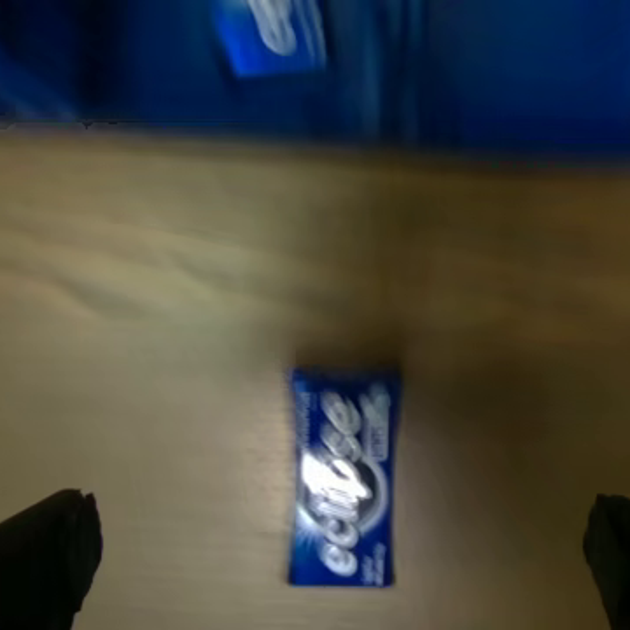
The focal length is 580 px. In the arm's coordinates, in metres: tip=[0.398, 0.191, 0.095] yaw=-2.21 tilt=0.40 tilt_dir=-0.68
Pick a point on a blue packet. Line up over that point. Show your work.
Blue packet: pixel (345, 403)
Going straight down, the gripper lands at: (348, 395)
Error right in the image ~ -0.002 m
Error up in the image ~ -0.003 m
Image right, in the arm's axes = (cos(yaw), sin(yaw)) = (cos(-2.21), sin(-2.21)) = (-0.597, -0.803)
Image up, in the arm's axes = (-sin(yaw), cos(yaw)) = (0.803, -0.597)
Move = error right * image right + error up * image up = -0.002 * (-0.597, -0.803) + (-0.003) * (0.803, -0.597) = (-0.001, 0.003) m
Target = tip + move = (0.398, 0.191) + (-0.001, 0.003) = (0.397, 0.194) m
Distance to move = sqrt((-0.001)**2 + 0.003**2) = 0.003 m
Lined up before moving (within 0.02 m)? 0.003 < 0.02, so yes
